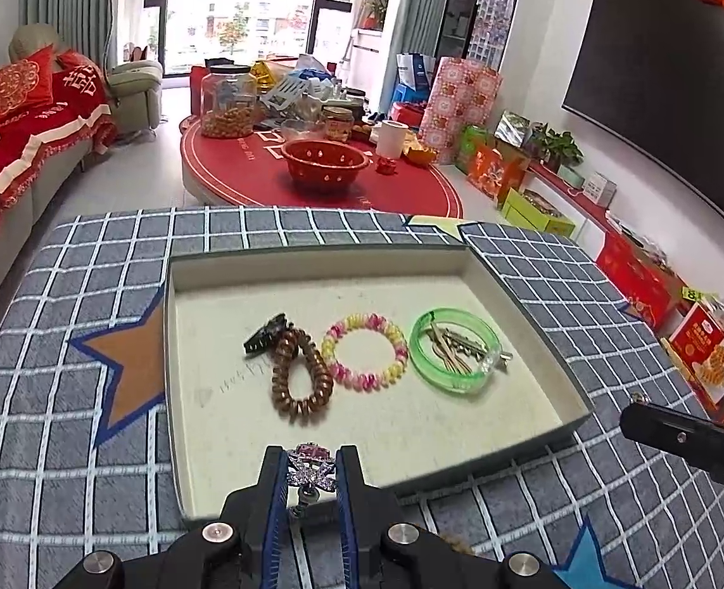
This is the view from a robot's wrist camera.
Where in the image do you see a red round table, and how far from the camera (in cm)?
(x=245, y=165), 84.8 centimetres
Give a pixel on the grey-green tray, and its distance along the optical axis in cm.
(x=403, y=437), 23.9 centimetres
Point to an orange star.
(x=130, y=368)
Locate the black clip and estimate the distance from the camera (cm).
(x=262, y=335), 26.3 centimetres
